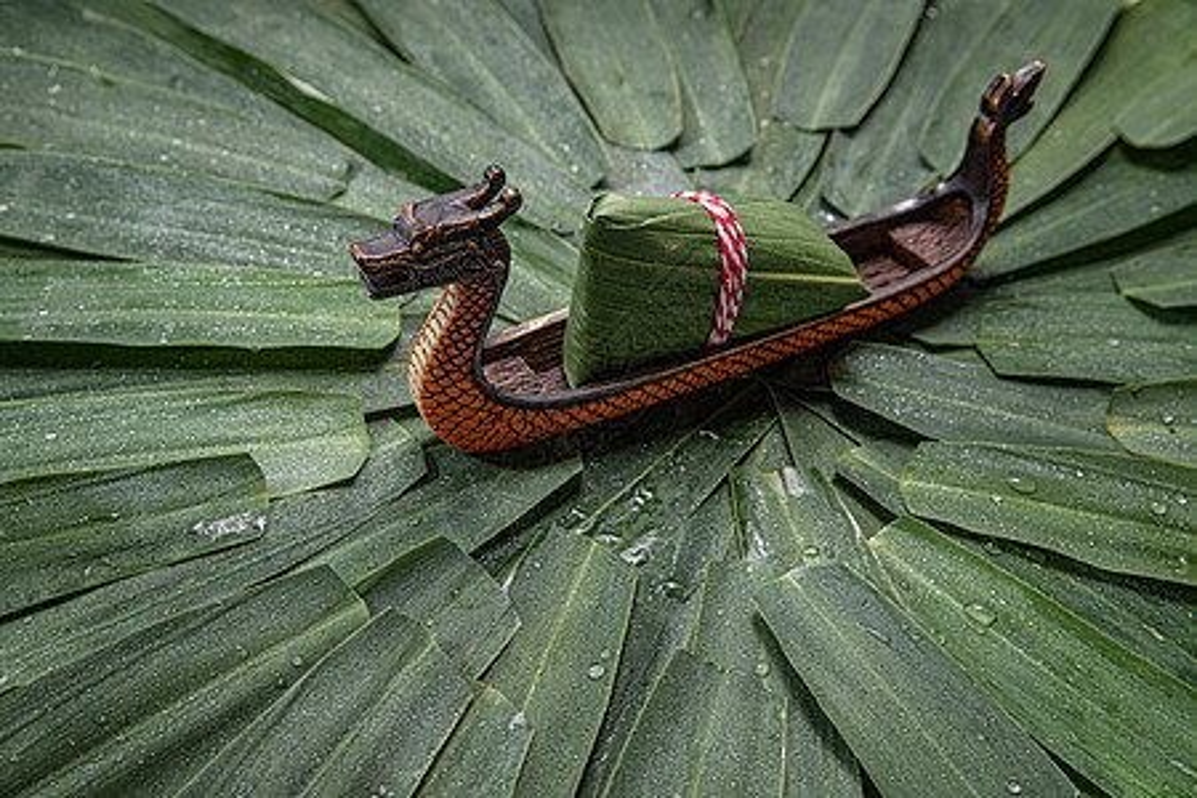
- the green bamboo leaf wrapping at (682, 277) how wide
- About 5 centimeters.
- For the carved dragon head, is its width over 1 centimeter? (Y/N)
- Y.
- Between the wooden dragon boat model at (528, 355) and the red and white string at (730, 262), how far is it?
- About 8 centimeters.
- The carved dragon head, length end to end?
- About 5 centimeters.
- What's your best estimate of how long the green bamboo leaf wrapping at (682, 277) is?
- About 9 centimeters.
